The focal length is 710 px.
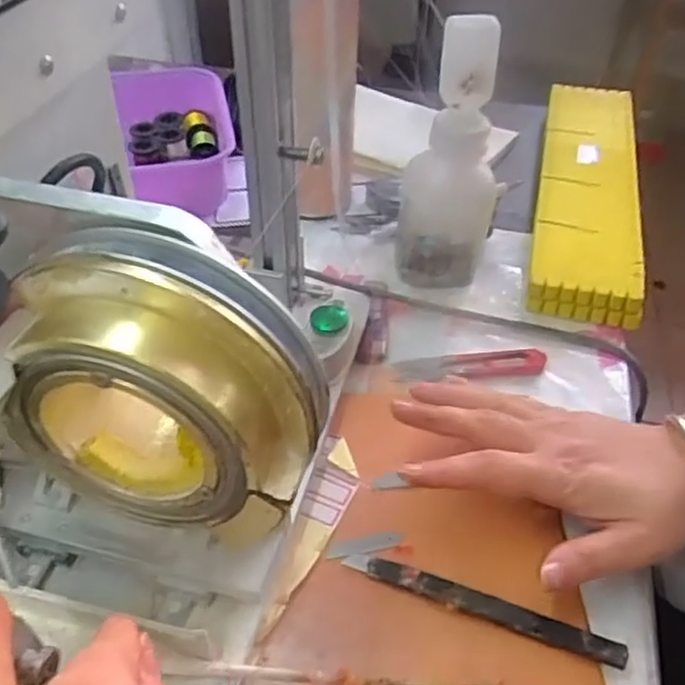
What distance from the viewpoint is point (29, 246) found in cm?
25.2

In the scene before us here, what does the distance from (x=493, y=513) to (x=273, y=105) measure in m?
0.252

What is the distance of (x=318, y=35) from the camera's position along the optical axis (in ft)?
1.629

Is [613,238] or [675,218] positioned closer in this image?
[613,238]

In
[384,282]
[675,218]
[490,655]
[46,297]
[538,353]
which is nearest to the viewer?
[46,297]

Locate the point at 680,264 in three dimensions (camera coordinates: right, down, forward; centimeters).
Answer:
(100.7, -23.4, 209.1)

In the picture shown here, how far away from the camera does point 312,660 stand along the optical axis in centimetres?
33.5

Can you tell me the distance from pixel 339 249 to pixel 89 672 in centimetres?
44.1

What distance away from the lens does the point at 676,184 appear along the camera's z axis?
204.8cm

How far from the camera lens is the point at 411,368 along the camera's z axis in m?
0.476

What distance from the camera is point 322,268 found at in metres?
0.554

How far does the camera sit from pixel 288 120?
15.56 inches

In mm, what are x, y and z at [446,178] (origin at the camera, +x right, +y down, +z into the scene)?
(71, -112, 481)

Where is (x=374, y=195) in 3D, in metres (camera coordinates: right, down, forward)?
(0.027, -0.127, 0.612)

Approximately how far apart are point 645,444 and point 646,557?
0.065 meters

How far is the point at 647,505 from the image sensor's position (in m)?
0.352

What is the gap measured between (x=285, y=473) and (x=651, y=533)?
20.1 centimetres

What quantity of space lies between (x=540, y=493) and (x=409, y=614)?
0.294ft

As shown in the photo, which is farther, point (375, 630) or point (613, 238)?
point (613, 238)

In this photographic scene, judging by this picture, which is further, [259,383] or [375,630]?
[375,630]

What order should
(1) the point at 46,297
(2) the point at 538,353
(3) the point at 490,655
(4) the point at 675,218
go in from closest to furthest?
1. (1) the point at 46,297
2. (3) the point at 490,655
3. (2) the point at 538,353
4. (4) the point at 675,218

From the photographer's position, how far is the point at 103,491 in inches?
10.63

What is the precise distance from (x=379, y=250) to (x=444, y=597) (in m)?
0.300
